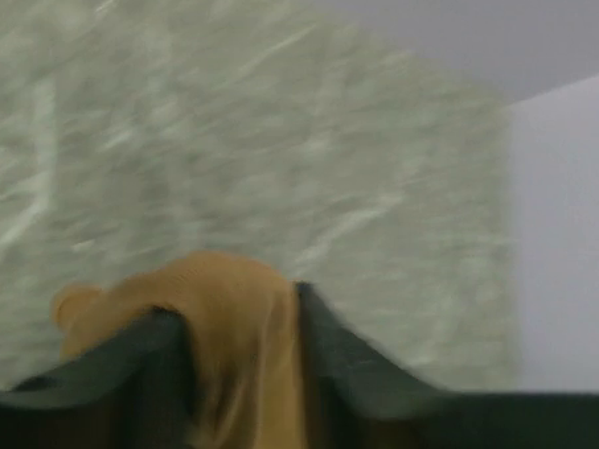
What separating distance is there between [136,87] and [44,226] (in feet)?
0.459

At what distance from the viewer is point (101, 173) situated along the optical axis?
1.303ft

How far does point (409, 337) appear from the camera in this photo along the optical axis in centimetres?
59.9

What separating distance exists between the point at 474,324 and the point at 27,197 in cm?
55.2

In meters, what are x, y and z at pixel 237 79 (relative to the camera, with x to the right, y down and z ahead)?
(-0.060, -0.138, 0.493)

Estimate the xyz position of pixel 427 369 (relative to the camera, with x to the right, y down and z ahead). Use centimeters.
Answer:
(15.0, 17.0, 61.2)

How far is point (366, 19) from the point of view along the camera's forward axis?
1.973 feet

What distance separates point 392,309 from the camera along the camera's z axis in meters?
0.588

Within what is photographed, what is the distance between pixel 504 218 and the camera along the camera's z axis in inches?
30.15

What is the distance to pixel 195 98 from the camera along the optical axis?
460mm

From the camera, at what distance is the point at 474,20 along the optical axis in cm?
60.4

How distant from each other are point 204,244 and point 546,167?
0.552 m

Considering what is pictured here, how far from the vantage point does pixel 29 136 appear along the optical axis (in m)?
0.367

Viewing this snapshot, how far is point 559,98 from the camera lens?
0.769 m

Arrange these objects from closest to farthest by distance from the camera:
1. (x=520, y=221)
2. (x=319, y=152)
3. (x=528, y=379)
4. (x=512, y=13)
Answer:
(x=319, y=152) < (x=512, y=13) < (x=528, y=379) < (x=520, y=221)

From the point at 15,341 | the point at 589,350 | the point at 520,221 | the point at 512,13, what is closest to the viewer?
the point at 15,341

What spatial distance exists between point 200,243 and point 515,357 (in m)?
0.511

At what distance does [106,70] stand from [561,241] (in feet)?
2.061

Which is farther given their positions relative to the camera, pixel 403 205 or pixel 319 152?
pixel 403 205

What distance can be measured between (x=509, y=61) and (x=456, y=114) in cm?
9.2

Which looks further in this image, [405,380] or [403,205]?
[403,205]

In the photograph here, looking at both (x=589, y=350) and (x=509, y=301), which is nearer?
(x=589, y=350)

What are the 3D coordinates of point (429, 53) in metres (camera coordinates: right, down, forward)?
(0.166, -0.220, 0.675)
